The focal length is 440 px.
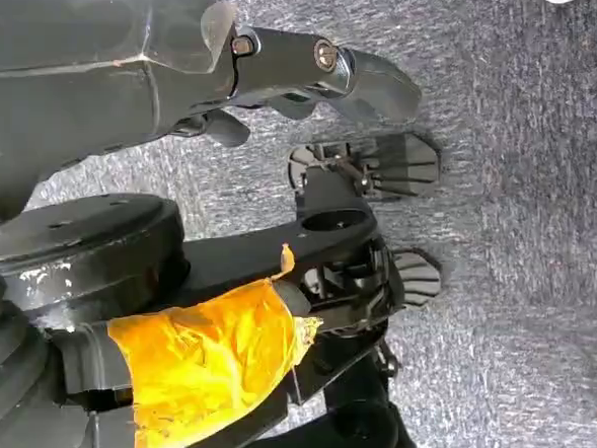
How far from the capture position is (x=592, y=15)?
49.0cm

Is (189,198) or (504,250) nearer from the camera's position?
(504,250)

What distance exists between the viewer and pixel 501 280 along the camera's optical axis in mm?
632

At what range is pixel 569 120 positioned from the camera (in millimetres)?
531

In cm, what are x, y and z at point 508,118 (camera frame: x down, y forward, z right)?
(-13.7, 55.9, 27.2)

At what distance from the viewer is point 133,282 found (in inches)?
7.40

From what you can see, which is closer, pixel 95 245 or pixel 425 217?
pixel 95 245

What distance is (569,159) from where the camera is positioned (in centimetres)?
54.5

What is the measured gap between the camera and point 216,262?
9.53 inches

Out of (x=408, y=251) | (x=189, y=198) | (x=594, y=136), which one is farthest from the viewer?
(x=189, y=198)

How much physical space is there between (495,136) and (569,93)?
0.095 metres

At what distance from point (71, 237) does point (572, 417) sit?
30.12 inches

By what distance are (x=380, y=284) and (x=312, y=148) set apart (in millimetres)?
445

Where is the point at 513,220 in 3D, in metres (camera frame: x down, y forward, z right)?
(-0.005, 0.598, 0.298)

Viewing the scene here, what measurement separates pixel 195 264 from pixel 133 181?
716 millimetres

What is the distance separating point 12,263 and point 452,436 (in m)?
0.801

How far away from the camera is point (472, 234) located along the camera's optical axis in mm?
628

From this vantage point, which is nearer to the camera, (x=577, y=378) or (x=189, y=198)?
(x=577, y=378)

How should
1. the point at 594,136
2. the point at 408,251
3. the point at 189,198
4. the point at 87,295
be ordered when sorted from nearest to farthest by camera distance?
1. the point at 87,295
2. the point at 594,136
3. the point at 408,251
4. the point at 189,198

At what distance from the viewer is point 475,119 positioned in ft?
1.891

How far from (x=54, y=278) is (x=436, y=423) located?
30.36 inches

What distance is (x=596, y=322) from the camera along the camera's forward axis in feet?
1.955

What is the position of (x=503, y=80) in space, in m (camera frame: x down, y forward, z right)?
(-0.182, 0.548, 0.260)
